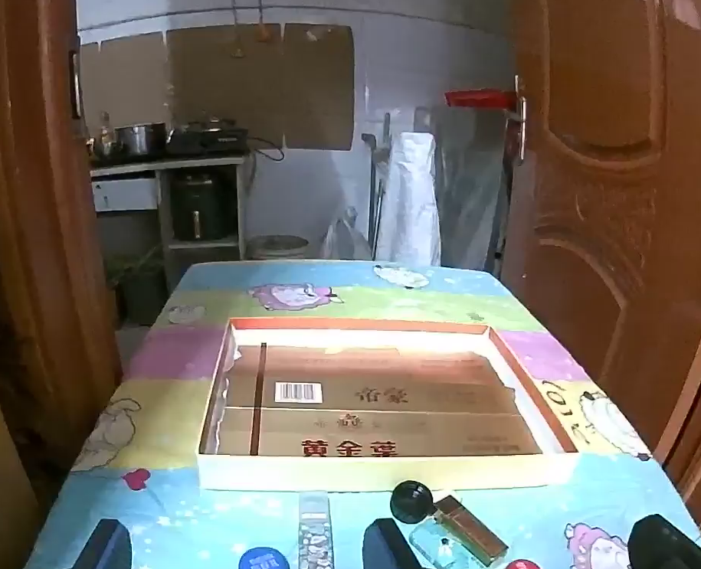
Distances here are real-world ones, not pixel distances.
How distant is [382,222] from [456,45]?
120.9 centimetres

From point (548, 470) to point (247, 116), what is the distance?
7.175 feet

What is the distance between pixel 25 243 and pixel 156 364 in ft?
0.694

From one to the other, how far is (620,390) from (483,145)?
4.325 feet

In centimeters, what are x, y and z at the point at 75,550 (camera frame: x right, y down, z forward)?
(-17.2, 16.3, 22.5)

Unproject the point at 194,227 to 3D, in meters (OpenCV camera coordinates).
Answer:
(-0.640, -0.259, 1.906)

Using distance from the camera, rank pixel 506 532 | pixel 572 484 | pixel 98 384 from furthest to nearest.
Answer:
1. pixel 98 384
2. pixel 572 484
3. pixel 506 532

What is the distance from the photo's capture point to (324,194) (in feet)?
7.691

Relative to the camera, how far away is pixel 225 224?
1928 millimetres

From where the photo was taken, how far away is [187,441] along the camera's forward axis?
34.3cm

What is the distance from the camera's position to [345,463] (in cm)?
29.9

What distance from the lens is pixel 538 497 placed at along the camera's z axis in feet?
1.060

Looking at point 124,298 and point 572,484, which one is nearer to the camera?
point 572,484

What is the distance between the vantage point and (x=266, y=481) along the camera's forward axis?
299 millimetres

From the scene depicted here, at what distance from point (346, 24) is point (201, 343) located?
2125 mm

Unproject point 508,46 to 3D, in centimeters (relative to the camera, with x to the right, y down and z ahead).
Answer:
(89.9, -132.8, 223.4)

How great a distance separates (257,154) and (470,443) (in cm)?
206.6

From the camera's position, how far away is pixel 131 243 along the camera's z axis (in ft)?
6.344

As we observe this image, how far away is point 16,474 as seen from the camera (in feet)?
0.775

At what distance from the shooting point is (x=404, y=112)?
7.563 ft

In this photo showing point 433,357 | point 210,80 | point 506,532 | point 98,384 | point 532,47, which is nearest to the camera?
point 506,532

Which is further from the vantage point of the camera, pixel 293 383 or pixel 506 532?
pixel 293 383
